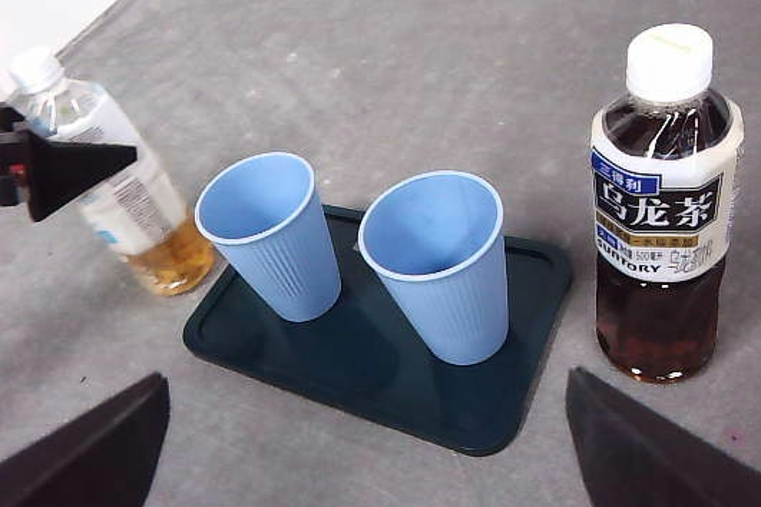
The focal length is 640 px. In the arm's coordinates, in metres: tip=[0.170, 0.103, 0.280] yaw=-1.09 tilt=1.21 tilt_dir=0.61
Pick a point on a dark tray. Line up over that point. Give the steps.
Dark tray: pixel (357, 360)
Spot straight below the gripper: below the image
Error right in the image ≈ -0.089 m
Error up in the image ≈ 0.197 m
Image right, in the arm's axes = (cos(yaw), sin(yaw)) = (cos(-1.09), sin(-1.09)) = (0.462, -0.887)
Image up, in the arm's axes = (-sin(yaw), cos(yaw)) = (0.887, 0.462)
Move = error right × image right + error up × image up = -0.089 × (0.462, -0.887) + 0.197 × (0.887, 0.462) = (0.134, 0.170) m
Target = tip + move = (0.170, 0.103) + (0.134, 0.170) = (0.304, 0.273) m
Distance to move = √(0.134² + 0.170²) = 0.216 m
Lined up before the move (within 0.02 m)? 0.216 ≥ 0.02, so no
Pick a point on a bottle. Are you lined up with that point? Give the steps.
Bottle: pixel (665, 142)
Spot straight below the gripper: below the image
Error right in the image ≈ 0.098 m
Error up in the image ≈ 0.146 m
Image right, in the arm's axes = (cos(yaw), sin(yaw)) = (cos(-1.09), sin(-1.09)) = (0.462, -0.887)
Image up, in the arm's axes = (-sin(yaw), cos(yaw)) = (0.887, 0.462)
Move = error right × image right + error up × image up = 0.098 × (0.462, -0.887) + 0.146 × (0.887, 0.462) = (0.175, -0.019) m
Target = tip + move = (0.170, 0.103) + (0.175, -0.019) = (0.345, 0.084) m
Distance to move = √(0.175² + (-0.019)²) = 0.176 m
Lined up (within 0.02 m)? 0.176 ≥ 0.02, so no
